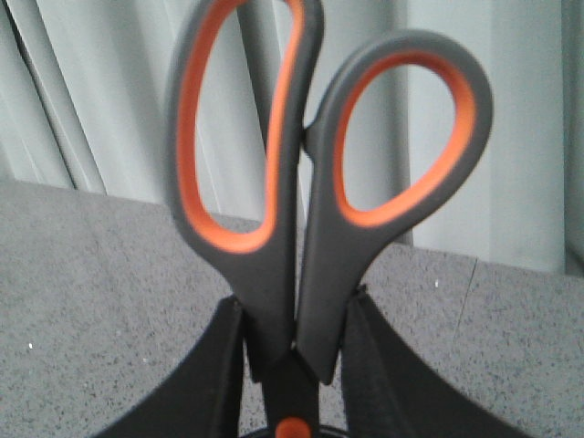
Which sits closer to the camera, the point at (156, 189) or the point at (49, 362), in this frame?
point at (49, 362)

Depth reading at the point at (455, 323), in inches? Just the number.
13.5

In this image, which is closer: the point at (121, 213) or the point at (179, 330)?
point at (179, 330)

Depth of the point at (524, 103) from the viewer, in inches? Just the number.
13.2

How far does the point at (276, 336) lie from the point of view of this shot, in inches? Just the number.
4.0

